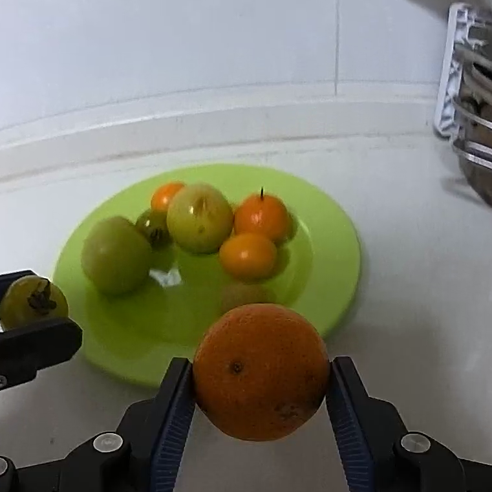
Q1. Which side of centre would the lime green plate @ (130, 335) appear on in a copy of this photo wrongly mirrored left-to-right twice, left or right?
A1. left

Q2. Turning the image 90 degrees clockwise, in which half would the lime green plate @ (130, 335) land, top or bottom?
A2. top

